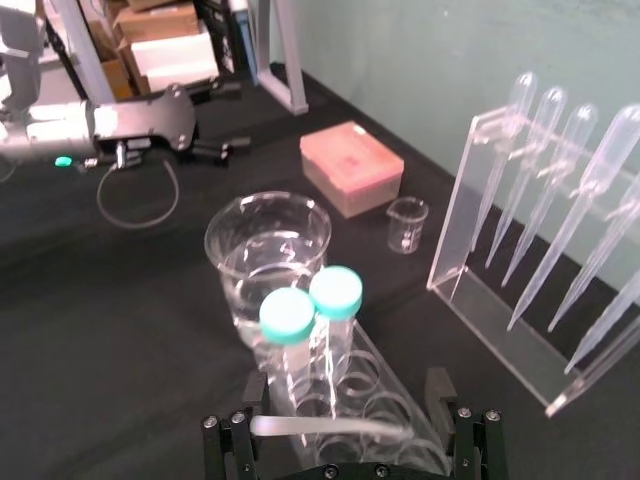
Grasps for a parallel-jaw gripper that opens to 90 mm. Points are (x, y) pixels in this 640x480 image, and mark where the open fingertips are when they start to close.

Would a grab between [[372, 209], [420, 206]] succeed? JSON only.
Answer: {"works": false, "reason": "misses"}

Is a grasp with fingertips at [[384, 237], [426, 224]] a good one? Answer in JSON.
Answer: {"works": true}

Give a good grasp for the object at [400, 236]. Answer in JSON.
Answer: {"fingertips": [[377, 224], [432, 233]]}

